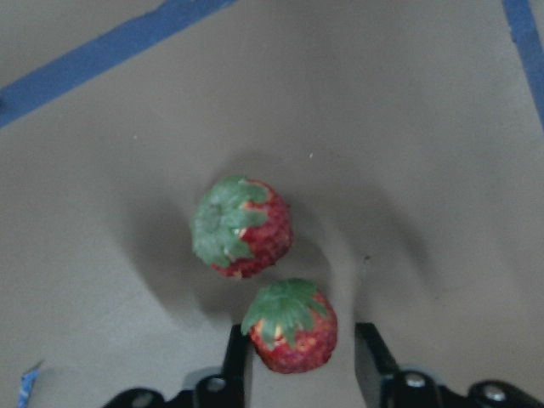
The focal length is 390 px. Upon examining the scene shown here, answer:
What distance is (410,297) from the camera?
159 mm

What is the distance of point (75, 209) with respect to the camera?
0.13 m

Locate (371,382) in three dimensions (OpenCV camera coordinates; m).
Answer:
(0.032, 0.057, 0.127)

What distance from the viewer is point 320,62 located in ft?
0.44

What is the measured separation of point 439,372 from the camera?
0.17m

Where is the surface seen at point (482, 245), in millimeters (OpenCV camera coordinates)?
(85, 16, 160)

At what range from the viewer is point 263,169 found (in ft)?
0.45

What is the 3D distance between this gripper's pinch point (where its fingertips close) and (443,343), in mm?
59

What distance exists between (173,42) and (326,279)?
0.324 feet

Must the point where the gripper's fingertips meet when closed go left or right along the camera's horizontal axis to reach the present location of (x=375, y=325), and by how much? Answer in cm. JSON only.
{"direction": "right", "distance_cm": 2.9}

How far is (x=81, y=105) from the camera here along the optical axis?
124 mm

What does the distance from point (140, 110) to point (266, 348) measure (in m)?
0.09

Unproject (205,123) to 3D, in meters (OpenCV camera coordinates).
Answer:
(-0.023, -0.027, 0.132)

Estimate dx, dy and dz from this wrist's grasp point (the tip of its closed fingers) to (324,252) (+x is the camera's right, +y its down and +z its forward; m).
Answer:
(0.007, -0.040, -0.012)

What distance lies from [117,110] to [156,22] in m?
0.03

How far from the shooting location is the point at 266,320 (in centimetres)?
12.6

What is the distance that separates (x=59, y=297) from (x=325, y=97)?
11.4 cm

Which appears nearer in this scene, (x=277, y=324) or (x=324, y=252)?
(x=277, y=324)

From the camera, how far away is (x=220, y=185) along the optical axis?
126 mm

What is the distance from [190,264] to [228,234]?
0.03 metres

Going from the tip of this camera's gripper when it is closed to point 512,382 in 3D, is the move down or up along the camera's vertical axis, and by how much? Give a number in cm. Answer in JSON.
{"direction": "down", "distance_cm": 2.2}

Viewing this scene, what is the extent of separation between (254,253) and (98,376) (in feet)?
0.26

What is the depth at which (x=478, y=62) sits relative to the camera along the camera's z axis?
14.4 centimetres

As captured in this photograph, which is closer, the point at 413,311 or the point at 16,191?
the point at 16,191

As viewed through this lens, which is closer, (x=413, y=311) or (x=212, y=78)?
(x=212, y=78)
